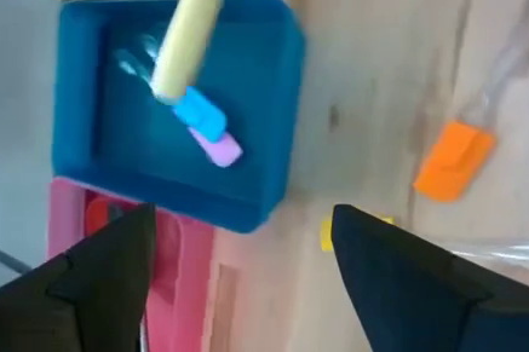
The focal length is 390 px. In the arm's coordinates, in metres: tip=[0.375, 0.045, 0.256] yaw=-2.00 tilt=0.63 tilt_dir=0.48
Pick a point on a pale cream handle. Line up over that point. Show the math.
Pale cream handle: pixel (188, 35)
Going straight down, the gripper lands at: (373, 181)
Gap right in the picture ~ -0.053 m
Gap up in the picture ~ 0.076 m
Picture right, in the arm's axes = (cos(yaw), sin(yaw)) = (cos(-2.00), sin(-2.00)) = (-0.416, -0.909)
Picture up, in the arm's axes = (-sin(yaw), cos(yaw)) = (0.909, -0.416)
Move = gap right * picture right + gap up * picture up = -0.053 * (-0.416, -0.909) + 0.076 * (0.909, -0.416) = (0.091, 0.017) m
New position = tip + move = (0.375, 0.045) + (0.091, 0.017) = (0.466, 0.062) m
Length of the move = sqrt(0.091**2 + 0.017**2) = 0.093 m
Lined up before moving (within 0.02 m)? 0.093 >= 0.02, so no
